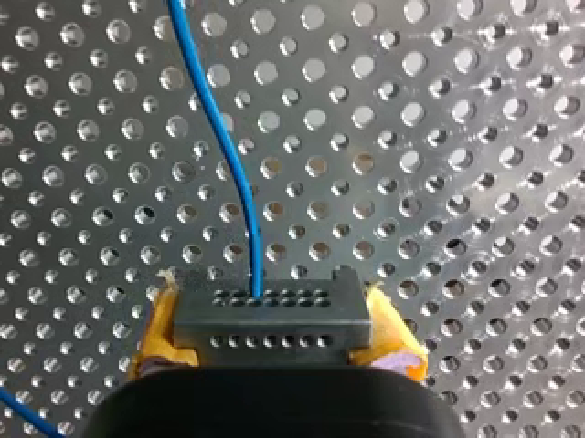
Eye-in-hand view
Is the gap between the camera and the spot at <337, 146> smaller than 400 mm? Yes.
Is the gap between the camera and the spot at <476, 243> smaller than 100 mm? No.
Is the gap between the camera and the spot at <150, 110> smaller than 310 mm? Yes.
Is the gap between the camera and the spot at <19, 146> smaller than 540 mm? Yes.
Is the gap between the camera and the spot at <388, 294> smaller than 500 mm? Yes.
